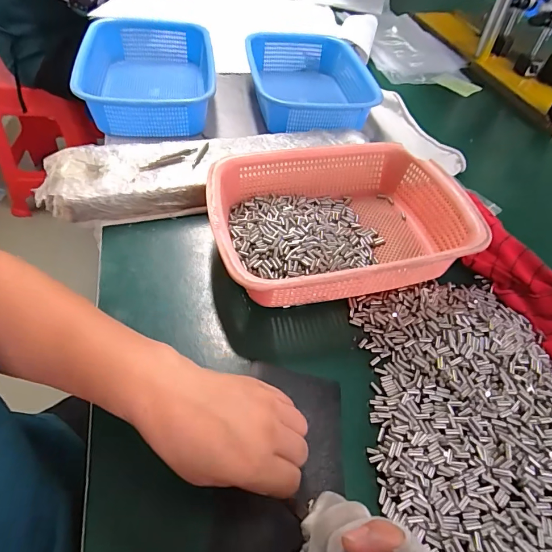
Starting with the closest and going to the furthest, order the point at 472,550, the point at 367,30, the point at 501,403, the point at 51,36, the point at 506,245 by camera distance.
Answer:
the point at 472,550 → the point at 501,403 → the point at 506,245 → the point at 367,30 → the point at 51,36

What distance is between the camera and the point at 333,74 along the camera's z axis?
2.569ft

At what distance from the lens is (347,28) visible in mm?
942

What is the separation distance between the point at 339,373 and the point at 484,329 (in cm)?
16.4

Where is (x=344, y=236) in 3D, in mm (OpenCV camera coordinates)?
(87, -50, 487)

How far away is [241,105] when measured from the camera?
712mm

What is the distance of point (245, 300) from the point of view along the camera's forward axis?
0.43m

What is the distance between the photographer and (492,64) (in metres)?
0.91

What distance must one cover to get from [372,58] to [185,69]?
435 millimetres

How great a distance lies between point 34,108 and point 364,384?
1.31 meters

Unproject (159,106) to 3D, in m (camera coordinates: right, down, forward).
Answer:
(-0.168, -0.245, 0.555)

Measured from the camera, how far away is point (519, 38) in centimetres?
90.6

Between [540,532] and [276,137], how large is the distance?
53.6 cm

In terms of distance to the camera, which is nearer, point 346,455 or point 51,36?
point 346,455

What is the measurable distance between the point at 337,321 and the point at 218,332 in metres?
0.13

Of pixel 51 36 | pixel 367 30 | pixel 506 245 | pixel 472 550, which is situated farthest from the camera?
pixel 51 36

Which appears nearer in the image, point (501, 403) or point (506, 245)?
point (501, 403)

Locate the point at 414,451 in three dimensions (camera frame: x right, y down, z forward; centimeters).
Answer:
(12.0, 15.2, 33.3)

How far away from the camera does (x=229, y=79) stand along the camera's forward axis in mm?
766

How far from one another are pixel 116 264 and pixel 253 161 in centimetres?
20.9

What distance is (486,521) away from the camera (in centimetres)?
30.7

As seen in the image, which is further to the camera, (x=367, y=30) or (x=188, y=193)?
(x=367, y=30)

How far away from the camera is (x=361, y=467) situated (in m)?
0.33
